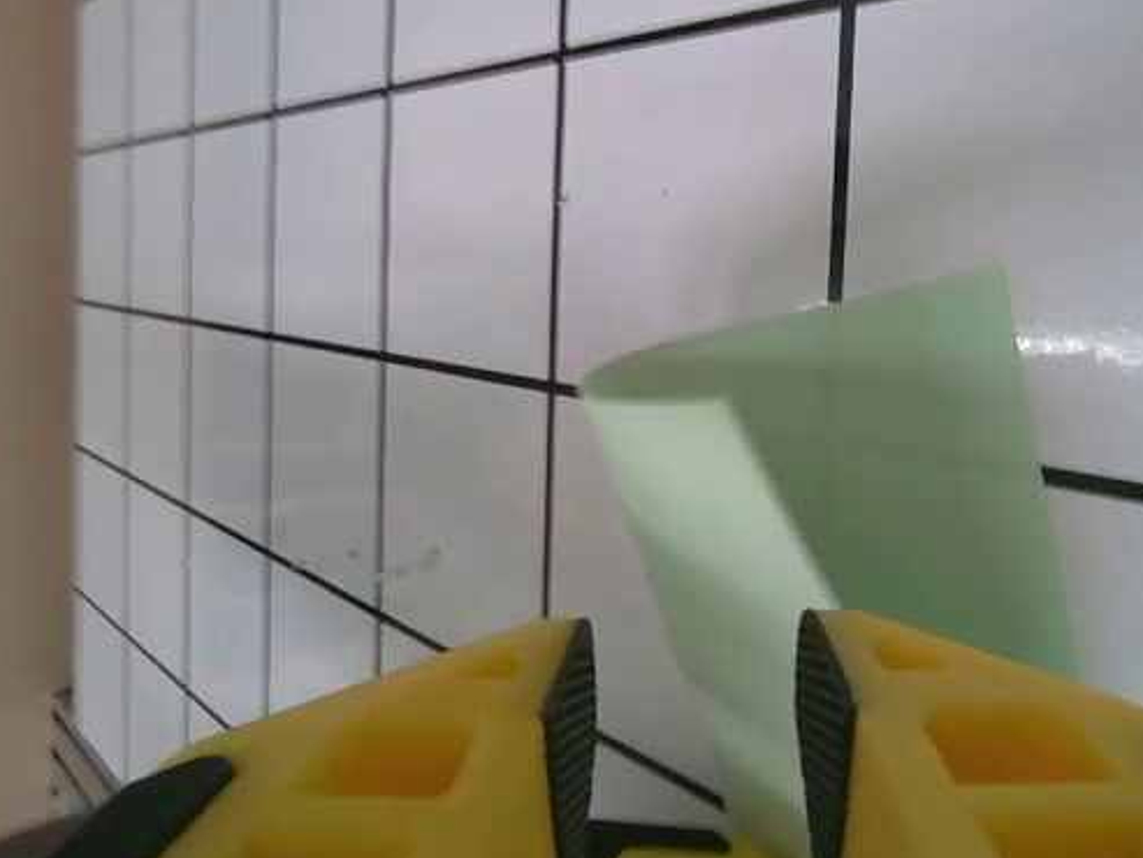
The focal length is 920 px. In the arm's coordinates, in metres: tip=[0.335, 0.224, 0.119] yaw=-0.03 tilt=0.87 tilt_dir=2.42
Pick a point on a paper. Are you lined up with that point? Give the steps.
Paper: at (912, 455)
Going straight down, the gripper lands at: (1085, 514)
Offset right in the picture ~ -0.036 m
Offset up in the picture ~ 0.010 m
Picture right, in the arm's axes = (cos(yaw), sin(yaw)) = (cos(-0.03), sin(-0.03)) = (1.000, -0.030)
Picture up, in the arm's axes = (-sin(yaw), cos(yaw)) = (0.030, 1.000)
Move = offset right * picture right + offset up * picture up = -0.036 * (1.000, -0.030) + 0.010 * (0.030, 1.000) = (-0.036, 0.011) m
Goal = tip + move = (0.335, 0.224) + (-0.036, 0.011) = (0.299, 0.235) m
Length of the move = sqrt((-0.036)**2 + 0.011**2) = 0.038 m
Lined up (within 0.02 m)? 0.038 >= 0.02, so no
